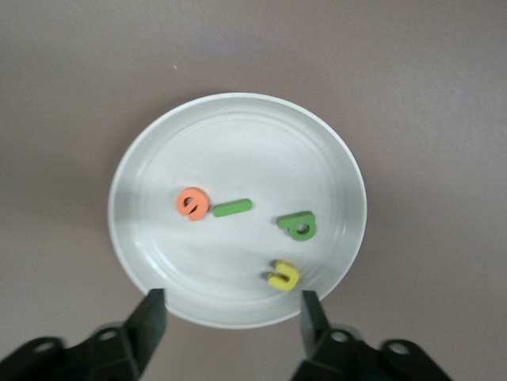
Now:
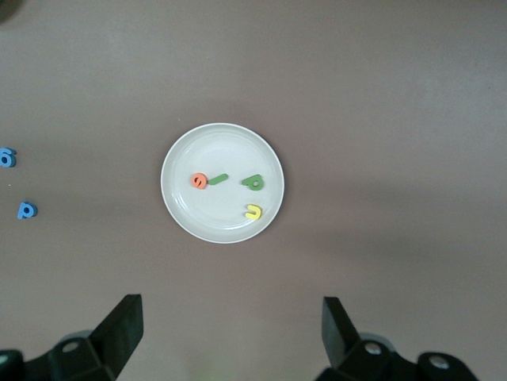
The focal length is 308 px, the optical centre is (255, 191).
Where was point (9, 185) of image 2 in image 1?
out of view
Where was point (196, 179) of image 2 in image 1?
[187, 201]
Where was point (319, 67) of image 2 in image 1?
[485, 28]
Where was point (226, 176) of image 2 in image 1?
[249, 204]
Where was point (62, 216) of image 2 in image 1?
out of view
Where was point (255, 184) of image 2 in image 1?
[301, 229]
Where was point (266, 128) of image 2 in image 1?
[348, 126]
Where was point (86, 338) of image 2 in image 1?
on the gripper
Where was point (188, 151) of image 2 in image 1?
[181, 140]
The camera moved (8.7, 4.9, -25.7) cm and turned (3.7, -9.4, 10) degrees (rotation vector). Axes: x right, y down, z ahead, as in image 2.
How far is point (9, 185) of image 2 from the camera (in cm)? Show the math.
Match in image 1: out of view, so can't triangulate
Depth ~ 53.6 cm
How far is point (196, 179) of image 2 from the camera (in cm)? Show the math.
Match in image 1: (187, 201)
Lens distortion: small
With the camera's turn undone = (187, 201) rotated by (-3.7, 9.4, -10) degrees = (243, 228)
Parallax in y = 228 - 179 = 49 px
Pixels from centre = 228 - 191 = 37 px
Depth = (focal length * move down - pixels from centre * move ahead) / parallax = (308 * 4.9 - 37 * (-25.7)) / 49 = (1509.2 - (-950.9)) / 49 = 2460.1 / 49 = 50.2 cm
